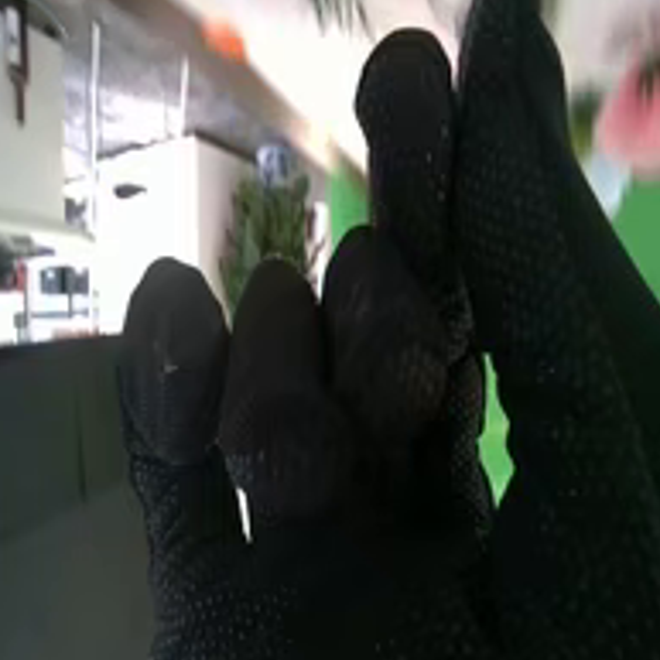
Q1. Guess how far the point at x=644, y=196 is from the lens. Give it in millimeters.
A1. approximately 1029 millimeters

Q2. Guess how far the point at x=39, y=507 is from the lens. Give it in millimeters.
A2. approximately 581 millimeters

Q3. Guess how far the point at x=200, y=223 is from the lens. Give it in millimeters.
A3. approximately 2912 millimeters

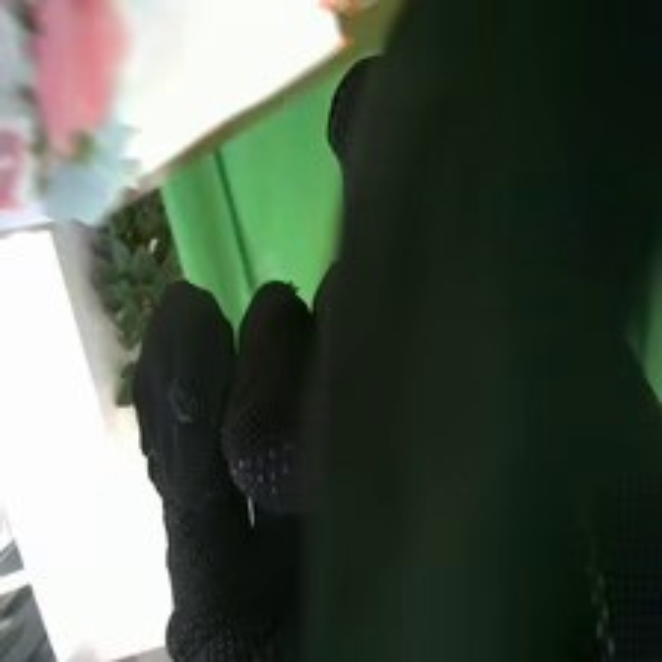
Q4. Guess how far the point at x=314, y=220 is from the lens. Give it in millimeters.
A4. approximately 1225 millimeters

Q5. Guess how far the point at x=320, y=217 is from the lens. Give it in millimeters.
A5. approximately 1220 millimeters

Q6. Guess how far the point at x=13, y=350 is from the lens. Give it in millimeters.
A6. approximately 2456 millimeters

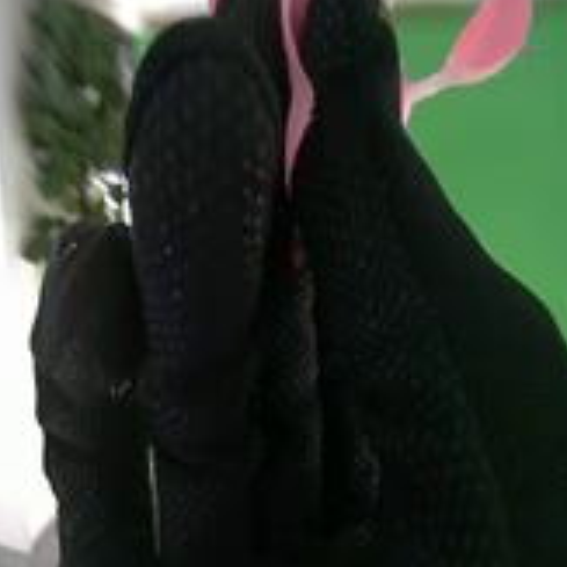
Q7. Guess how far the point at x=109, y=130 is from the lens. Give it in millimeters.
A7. approximately 2637 millimeters

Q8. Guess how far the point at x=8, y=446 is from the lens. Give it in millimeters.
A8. approximately 2516 millimeters

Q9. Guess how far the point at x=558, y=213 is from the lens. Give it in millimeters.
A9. approximately 1077 millimeters

